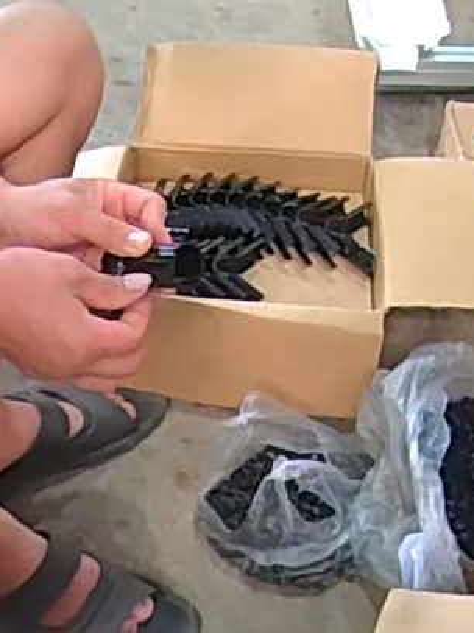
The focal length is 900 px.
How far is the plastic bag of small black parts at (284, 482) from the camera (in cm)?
88.8
